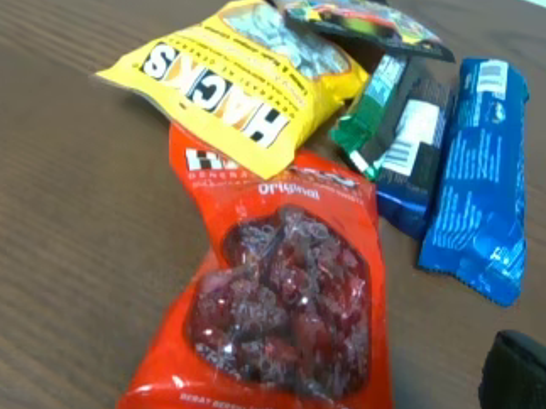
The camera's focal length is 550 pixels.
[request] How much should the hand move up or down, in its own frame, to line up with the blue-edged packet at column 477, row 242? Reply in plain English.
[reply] Move the gripper 3.3 in down.
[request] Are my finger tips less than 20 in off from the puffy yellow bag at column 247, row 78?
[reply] yes
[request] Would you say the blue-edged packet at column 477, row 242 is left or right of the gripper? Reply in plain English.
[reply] right
